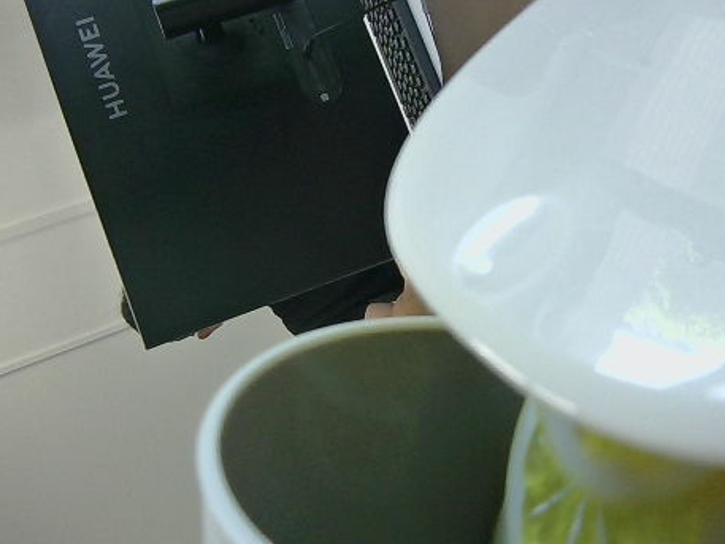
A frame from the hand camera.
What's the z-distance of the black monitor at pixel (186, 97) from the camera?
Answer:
It's about 715 mm away.
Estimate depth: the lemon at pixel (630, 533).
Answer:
Maybe 111 mm.
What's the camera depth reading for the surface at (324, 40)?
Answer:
Roughly 746 mm.
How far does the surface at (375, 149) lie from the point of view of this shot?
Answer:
It's about 743 mm away.
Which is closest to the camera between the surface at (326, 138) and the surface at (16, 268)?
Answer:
It looks like the surface at (326, 138) is nearer.
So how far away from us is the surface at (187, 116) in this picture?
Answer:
712 mm or so.
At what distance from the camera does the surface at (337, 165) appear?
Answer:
Around 734 mm.
